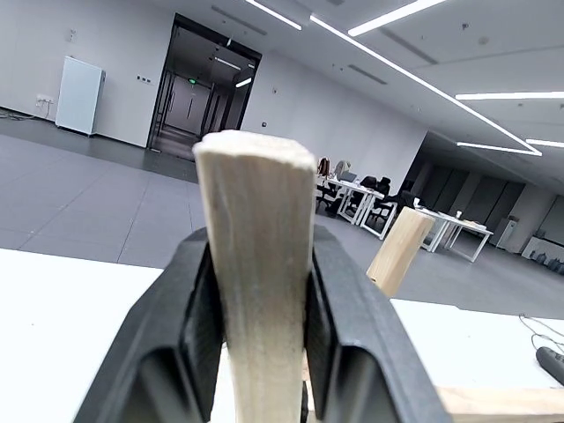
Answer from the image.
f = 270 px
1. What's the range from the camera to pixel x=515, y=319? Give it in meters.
0.729 meters
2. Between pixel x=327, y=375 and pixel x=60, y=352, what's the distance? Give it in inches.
12.6 inches
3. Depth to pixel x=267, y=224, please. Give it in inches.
2.6 inches
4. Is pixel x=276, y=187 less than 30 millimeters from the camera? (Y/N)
N
